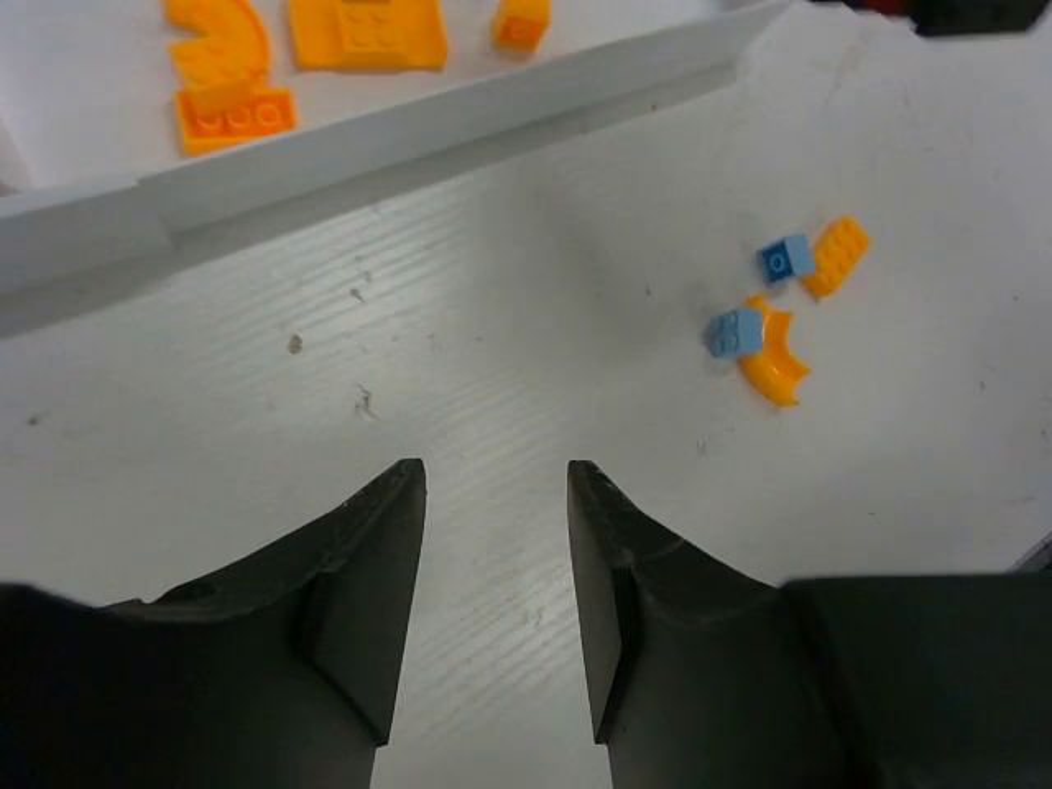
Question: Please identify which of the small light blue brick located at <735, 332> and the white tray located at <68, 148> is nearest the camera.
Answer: That's the white tray.

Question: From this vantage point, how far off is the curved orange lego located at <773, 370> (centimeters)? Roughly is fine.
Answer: 24 centimeters.

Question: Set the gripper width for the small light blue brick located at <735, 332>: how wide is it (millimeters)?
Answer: About 21 millimeters across.

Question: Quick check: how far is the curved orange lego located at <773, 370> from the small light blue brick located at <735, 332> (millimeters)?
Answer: Just about 24 millimeters.

